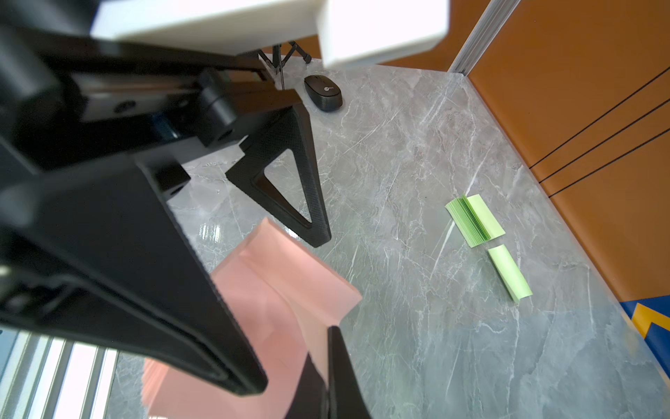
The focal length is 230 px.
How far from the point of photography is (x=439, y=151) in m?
0.48

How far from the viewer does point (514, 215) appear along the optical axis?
438 millimetres

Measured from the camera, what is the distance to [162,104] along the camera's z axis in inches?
2.95

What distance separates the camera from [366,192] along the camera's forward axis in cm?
39.5

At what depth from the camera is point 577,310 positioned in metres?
0.37

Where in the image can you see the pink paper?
(283,283)

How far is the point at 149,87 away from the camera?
0.07 metres

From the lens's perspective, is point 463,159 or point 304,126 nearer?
point 304,126

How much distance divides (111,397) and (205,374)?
10.06 inches

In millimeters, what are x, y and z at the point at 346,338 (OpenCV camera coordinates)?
(22, 152, 284)

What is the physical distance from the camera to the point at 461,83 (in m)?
0.63

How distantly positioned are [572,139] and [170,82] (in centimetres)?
66.8

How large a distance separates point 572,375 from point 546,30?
599 millimetres

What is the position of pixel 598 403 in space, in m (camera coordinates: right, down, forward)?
(0.354, 0.243, 0.307)

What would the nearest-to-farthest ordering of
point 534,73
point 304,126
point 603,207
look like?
1. point 304,126
2. point 603,207
3. point 534,73

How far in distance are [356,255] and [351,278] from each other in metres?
0.03

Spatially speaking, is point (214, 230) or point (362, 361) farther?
point (214, 230)

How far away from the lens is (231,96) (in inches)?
3.45
